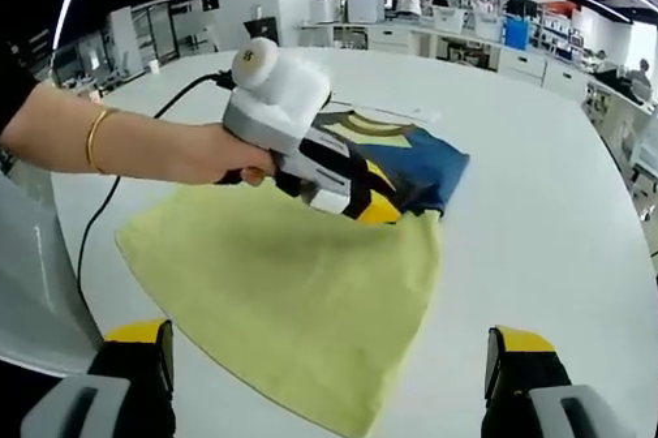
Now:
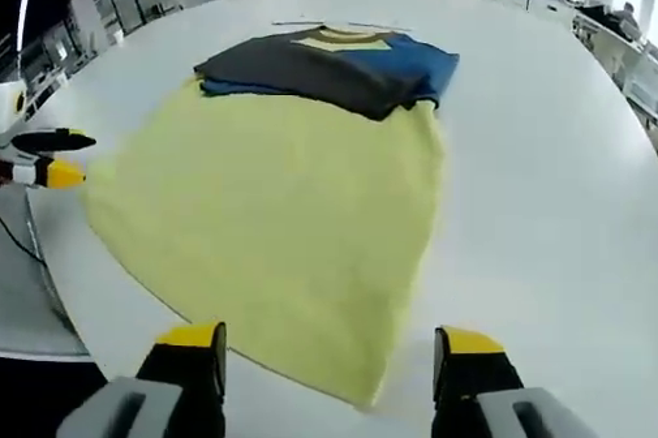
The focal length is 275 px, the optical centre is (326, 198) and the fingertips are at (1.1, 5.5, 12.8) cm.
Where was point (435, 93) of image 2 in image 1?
[442, 202]
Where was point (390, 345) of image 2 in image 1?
[380, 403]
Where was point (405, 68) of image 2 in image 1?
[420, 171]
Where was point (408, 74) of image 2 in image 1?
[421, 179]
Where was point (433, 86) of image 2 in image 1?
[441, 195]
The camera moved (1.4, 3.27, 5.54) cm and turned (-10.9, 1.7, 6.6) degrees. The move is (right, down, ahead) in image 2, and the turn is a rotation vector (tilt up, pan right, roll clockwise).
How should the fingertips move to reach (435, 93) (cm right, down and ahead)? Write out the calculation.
Match in image 1: (442, 202)
Lens distortion: too large to triangulate
Estimated depth ≈ 23.1 cm
Right of the camera ≈ 10.3 cm
Down from the camera ≈ -10.0 cm
From the fingertips = (right, down, depth) - fingertips = (10.3, -10.0, 23.1) - (1.1, 5.5, 12.8) = (9.2, -15.5, 10.3) cm
Is that point where the fingertips would close? no
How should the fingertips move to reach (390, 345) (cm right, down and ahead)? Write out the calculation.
Match in image 1: (380, 403)
Lens distortion: too large to triangulate
Estimated depth ≈ 11.9 cm
Right of the camera ≈ 3.2 cm
Down from the camera ≈ 7.2 cm
From the fingertips = (right, down, depth) - fingertips = (3.2, 7.2, 11.9) - (1.1, 5.5, 12.8) = (2.1, 1.7, -0.9) cm
Is that point where the fingertips would close? maybe
